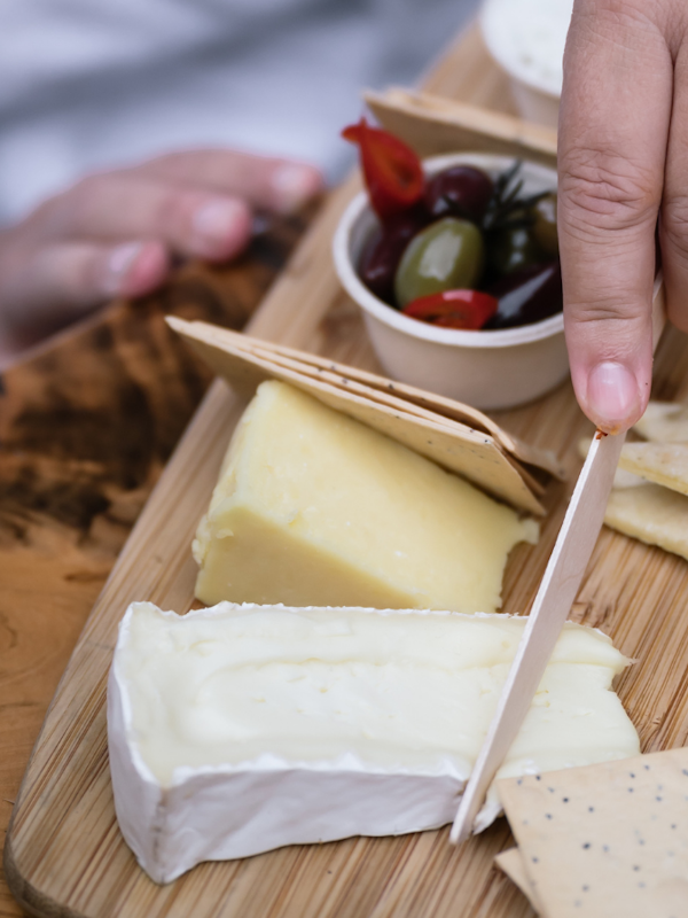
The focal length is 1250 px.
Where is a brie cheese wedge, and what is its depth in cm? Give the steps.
Pixel: (328, 722)
Endpoints: (112, 745), (612, 694)
Size in pixels = √((612 − 112)² + (745 − 694)²) = 503 px
True size ≈ 9.3 cm
Distance from the camera = focal length × true size ÷ size in pixels = 1250 × 9.3 ÷ 503 = 23.1 cm
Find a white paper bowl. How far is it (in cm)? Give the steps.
Pixel: (454, 349)
Endpoints: (353, 200), (523, 402)
Size in pixels = √((523 − 353)² + (402 − 200)²) = 264 px
True size ≈ 5.9 cm
Distance from the camera = focal length × true size ÷ size in pixels = 1250 × 5.9 ÷ 264 = 27.9 cm
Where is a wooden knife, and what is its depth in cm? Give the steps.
Pixel: (546, 611)
Endpoints: (459, 840), (661, 280)
Size in pixels = √((661 − 459)² + (840 − 280)²) = 595 px
True size ≈ 11.1 cm
Distance from the camera = focal length × true size ÷ size in pixels = 1250 × 11.1 ÷ 595 = 23.3 cm
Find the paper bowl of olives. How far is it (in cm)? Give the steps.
Pixel: (462, 280)
Endpoints: (370, 129), (508, 406)
Size in pixels = √((508 − 370)² + (406 − 129)²) = 309 px
True size ≈ 6.9 cm
Distance from the camera = focal length × true size ÷ size in pixels = 1250 × 6.9 ÷ 309 = 27.9 cm
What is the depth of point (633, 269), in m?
0.237
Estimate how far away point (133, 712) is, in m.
0.225
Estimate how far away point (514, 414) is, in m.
0.297
